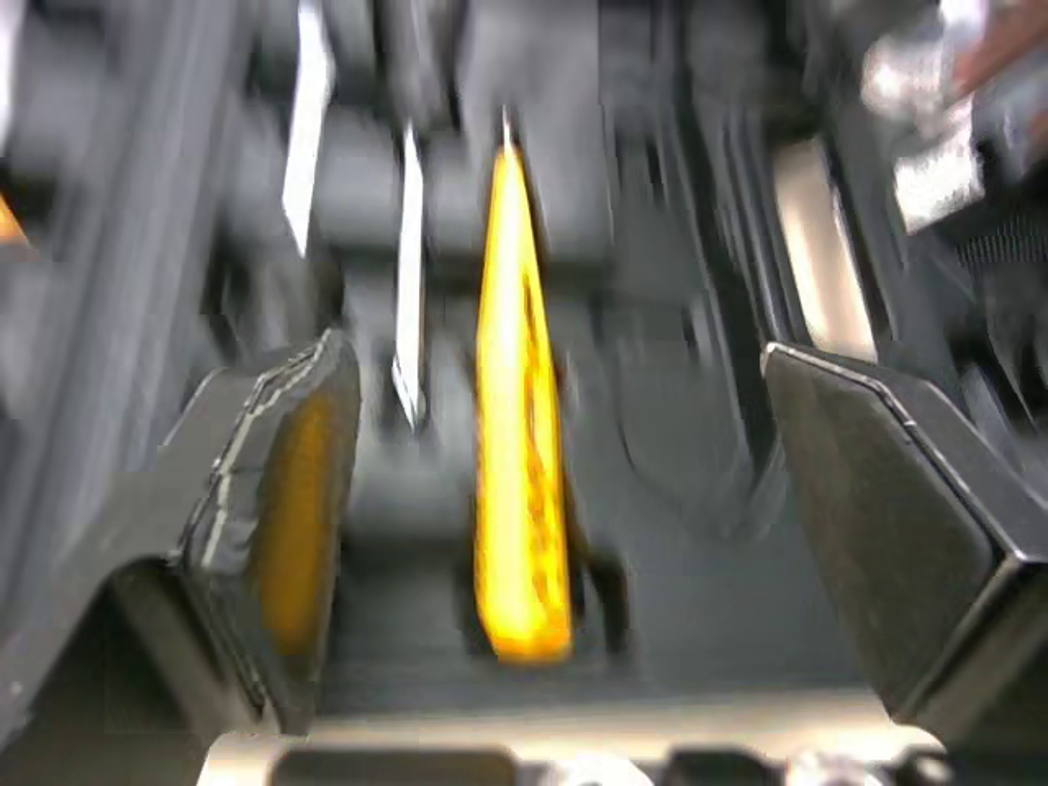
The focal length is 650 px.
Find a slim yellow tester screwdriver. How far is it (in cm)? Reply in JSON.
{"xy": [519, 475], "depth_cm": 12.9}
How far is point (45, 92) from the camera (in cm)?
14.6
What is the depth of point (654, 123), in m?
0.189
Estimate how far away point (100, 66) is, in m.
0.152
